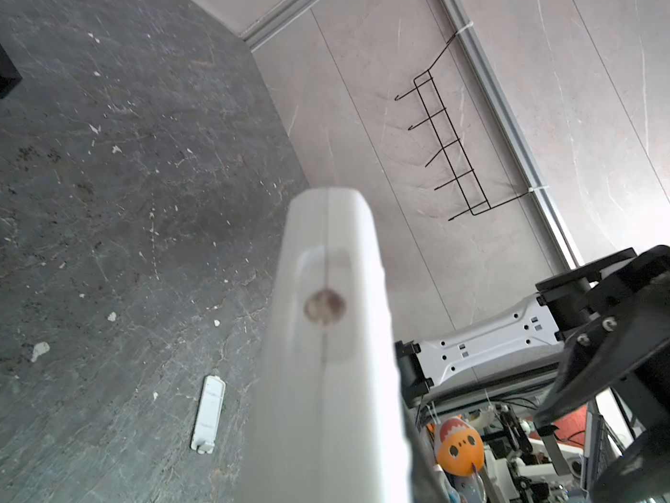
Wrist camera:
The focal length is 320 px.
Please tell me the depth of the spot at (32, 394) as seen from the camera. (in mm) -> 222 millimeters.
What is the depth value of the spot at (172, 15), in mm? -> 537 millimeters.
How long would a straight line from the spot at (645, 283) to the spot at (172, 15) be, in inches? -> 27.6 inches.
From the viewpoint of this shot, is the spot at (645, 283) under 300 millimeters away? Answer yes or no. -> Yes.
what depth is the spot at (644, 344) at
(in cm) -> 14.3 centimeters.
